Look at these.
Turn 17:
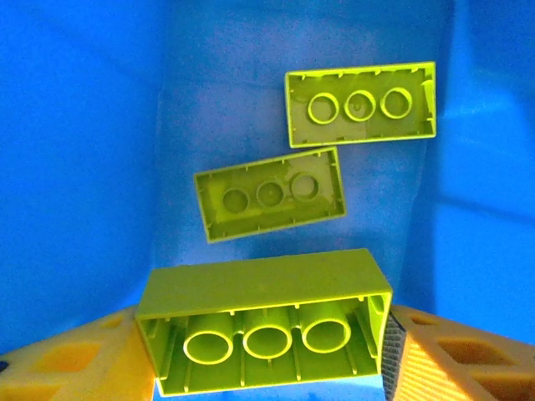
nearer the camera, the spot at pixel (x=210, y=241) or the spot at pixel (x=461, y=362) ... spot at pixel (x=461, y=362)
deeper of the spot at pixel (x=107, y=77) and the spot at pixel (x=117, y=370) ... spot at pixel (x=107, y=77)
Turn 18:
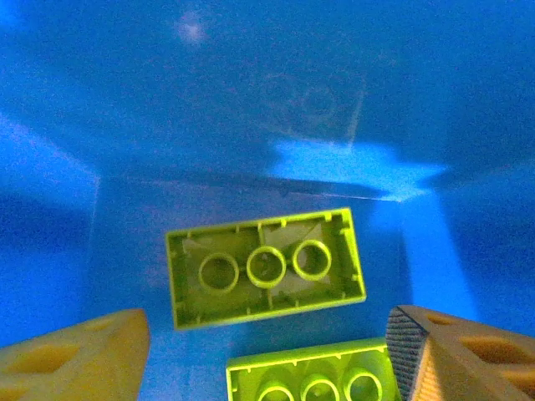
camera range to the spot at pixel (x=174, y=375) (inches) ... 4.8
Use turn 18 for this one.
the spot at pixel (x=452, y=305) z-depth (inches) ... 4.6
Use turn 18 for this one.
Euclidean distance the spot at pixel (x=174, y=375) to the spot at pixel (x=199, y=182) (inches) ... 2.9
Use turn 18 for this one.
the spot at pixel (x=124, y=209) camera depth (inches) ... 5.1
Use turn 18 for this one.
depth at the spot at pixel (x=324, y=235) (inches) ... 5.0
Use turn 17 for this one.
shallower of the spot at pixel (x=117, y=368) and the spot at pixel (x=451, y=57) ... spot at pixel (x=117, y=368)
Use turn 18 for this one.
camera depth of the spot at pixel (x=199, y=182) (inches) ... 5.2
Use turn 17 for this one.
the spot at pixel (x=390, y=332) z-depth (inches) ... 3.1
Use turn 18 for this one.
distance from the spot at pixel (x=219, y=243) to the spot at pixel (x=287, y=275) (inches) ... 1.1
